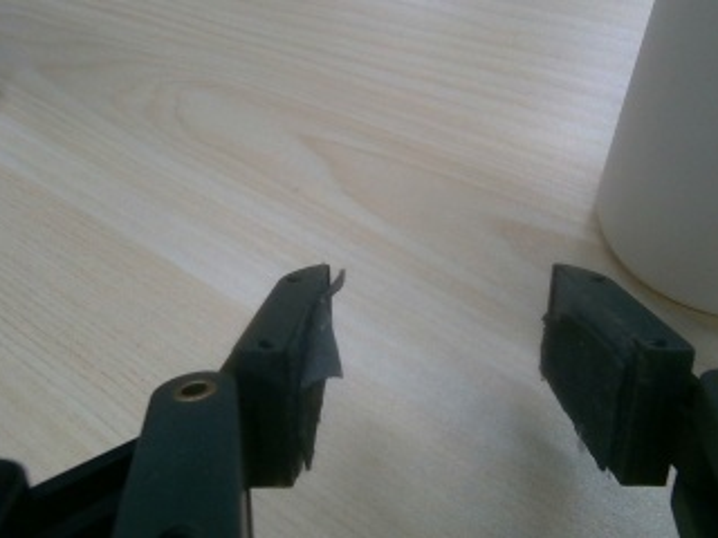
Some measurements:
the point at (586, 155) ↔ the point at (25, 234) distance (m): 0.206
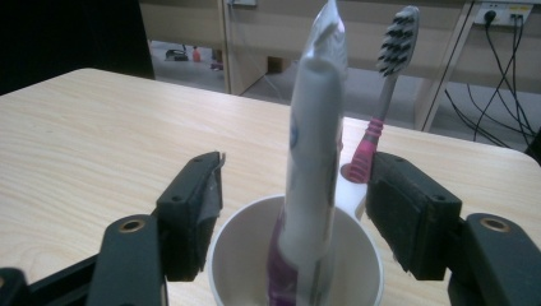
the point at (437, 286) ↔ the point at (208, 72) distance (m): 2.265
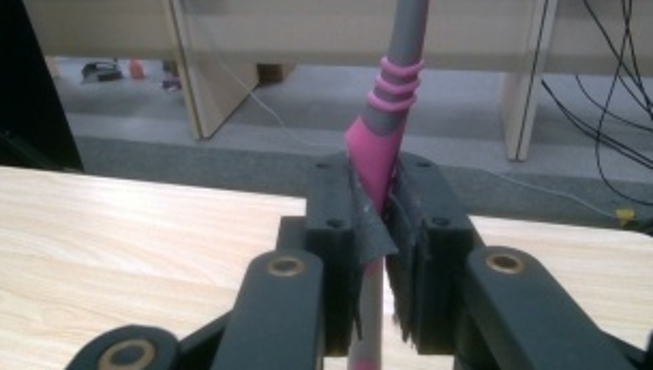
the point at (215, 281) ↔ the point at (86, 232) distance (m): 0.145
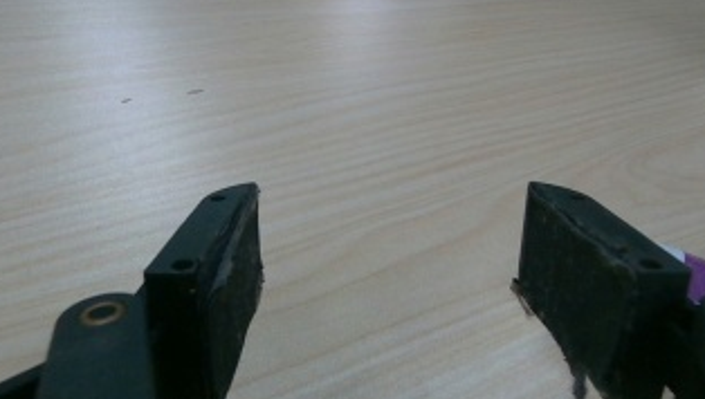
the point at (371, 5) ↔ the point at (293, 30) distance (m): 0.083
